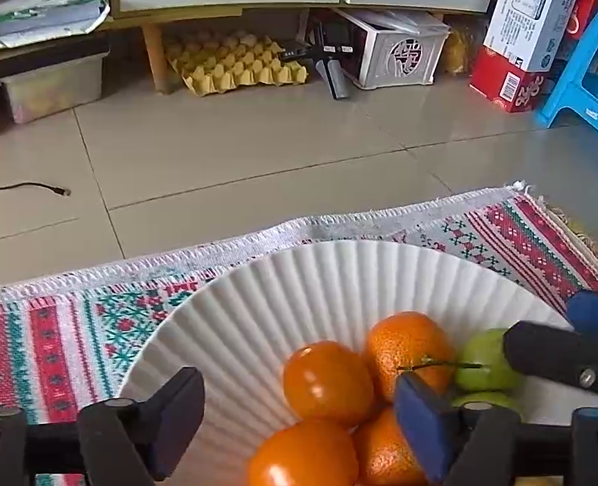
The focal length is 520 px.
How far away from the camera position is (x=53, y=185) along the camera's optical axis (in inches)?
31.18

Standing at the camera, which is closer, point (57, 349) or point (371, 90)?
point (57, 349)

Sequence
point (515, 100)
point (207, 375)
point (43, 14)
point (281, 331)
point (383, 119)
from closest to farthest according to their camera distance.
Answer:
point (207, 375)
point (281, 331)
point (43, 14)
point (383, 119)
point (515, 100)

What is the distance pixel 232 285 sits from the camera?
0.206 m

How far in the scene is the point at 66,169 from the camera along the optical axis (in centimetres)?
82.6

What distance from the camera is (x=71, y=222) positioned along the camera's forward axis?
739 millimetres

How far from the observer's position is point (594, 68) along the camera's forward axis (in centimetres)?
117.7

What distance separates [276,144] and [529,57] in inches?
28.20

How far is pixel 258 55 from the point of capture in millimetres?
1161

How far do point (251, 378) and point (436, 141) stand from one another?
0.984 metres

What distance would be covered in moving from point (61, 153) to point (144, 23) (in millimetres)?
286

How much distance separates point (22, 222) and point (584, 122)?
143.0 centimetres

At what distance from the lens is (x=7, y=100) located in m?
0.905

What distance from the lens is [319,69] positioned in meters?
1.153

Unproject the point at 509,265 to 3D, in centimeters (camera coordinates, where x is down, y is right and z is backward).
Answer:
(1.3, 12.8, -29.6)

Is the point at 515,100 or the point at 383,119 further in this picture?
the point at 515,100

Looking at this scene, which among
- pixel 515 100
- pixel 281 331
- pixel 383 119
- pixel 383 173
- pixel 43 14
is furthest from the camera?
pixel 515 100

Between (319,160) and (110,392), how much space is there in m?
0.794

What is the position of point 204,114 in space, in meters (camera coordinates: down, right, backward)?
(-0.260, -0.189, -1.008)

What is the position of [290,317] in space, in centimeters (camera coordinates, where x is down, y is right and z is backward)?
(3.1, -0.3, -21.2)

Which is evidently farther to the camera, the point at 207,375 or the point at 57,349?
the point at 57,349

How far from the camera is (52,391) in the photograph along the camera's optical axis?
19.4cm

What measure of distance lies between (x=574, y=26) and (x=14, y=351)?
1.442 meters
